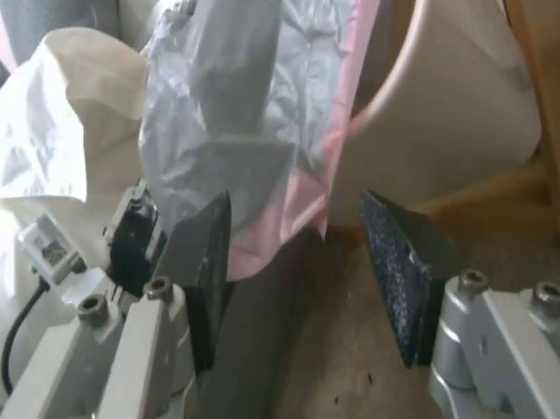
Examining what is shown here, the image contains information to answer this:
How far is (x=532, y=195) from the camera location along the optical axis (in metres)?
0.52

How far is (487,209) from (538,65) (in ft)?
0.72

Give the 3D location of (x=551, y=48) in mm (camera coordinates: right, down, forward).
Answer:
(366, -163, 451)

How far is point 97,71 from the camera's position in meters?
0.39

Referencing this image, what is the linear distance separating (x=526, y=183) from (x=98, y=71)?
2.068ft

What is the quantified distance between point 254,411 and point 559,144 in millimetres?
544

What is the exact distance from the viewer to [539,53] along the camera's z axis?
1.282 ft

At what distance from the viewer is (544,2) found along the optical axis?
0.43 metres

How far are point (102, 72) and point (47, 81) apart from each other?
0.06m

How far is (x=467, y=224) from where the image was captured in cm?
58.8

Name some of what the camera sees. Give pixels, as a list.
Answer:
- trash can [442,103]

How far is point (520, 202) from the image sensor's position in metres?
0.53

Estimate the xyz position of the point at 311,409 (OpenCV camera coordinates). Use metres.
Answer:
(0.060, 0.294, 0.636)

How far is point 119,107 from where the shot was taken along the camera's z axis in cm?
40.7

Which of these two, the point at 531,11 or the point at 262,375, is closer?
the point at 531,11

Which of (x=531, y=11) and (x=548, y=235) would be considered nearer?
(x=531, y=11)

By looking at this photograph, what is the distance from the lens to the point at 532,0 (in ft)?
1.23
